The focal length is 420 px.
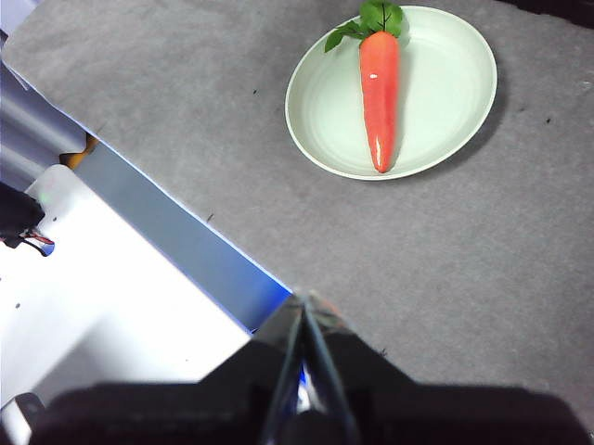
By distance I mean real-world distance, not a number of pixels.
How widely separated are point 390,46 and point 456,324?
258 millimetres

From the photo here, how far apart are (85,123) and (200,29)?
0.192 meters

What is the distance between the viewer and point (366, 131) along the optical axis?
411mm

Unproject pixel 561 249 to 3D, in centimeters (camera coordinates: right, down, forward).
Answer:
(19.8, 2.2, 32.3)

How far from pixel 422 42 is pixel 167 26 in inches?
13.56

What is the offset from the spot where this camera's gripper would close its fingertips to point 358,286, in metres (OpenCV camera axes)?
(0.047, 0.031, 0.226)

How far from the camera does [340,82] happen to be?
0.446 metres

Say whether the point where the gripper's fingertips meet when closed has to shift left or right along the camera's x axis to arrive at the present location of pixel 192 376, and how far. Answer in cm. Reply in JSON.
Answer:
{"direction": "left", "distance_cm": 11.0}

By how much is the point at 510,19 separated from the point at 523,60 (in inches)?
2.13

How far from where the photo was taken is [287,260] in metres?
0.389

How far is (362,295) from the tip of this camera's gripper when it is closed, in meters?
0.231

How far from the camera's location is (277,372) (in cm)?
8.3

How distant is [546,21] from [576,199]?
18.8 centimetres

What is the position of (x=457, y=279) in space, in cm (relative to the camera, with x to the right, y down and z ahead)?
(12.3, 4.7, 33.8)

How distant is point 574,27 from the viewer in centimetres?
39.0

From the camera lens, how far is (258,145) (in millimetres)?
448

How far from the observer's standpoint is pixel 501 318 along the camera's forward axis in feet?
1.044

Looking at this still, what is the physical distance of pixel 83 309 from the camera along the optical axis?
0.448 metres

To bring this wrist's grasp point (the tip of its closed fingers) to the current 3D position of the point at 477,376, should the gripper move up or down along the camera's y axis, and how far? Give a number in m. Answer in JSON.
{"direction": "down", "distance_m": 0.089}

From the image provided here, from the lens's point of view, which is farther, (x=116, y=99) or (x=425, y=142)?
(x=116, y=99)

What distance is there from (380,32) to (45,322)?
456mm

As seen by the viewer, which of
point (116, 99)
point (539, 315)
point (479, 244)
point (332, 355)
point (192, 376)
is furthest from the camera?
point (116, 99)

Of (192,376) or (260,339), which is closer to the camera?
(260,339)

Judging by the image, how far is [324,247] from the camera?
38.3 centimetres

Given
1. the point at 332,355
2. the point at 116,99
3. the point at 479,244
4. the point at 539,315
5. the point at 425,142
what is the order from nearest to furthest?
1. the point at 332,355
2. the point at 539,315
3. the point at 479,244
4. the point at 425,142
5. the point at 116,99

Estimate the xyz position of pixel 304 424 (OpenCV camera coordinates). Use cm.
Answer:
(0.0, 4.0, 8.2)

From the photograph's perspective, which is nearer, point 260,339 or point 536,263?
point 260,339
